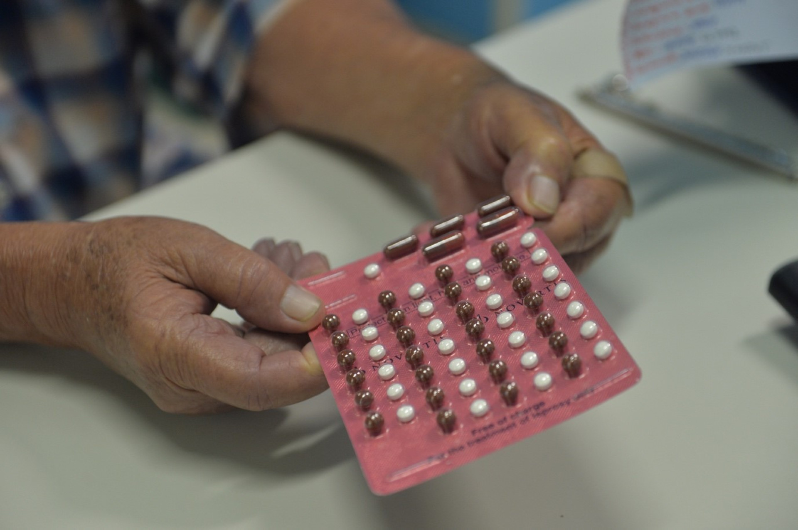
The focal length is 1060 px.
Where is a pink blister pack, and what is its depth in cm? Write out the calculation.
Position in the image: (460, 346)
Edge pixels: (331, 384), (594, 305)
Apparent span = sqrt((594 - 331)**2 + (384 - 305)**2) = 275 px
Physical span ~ 12.5 cm
Depth = focal length * physical span / apparent span = 1060 * 12.5 / 275 = 48.2 cm
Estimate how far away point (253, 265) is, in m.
0.518
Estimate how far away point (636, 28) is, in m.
0.642
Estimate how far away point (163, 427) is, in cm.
55.1
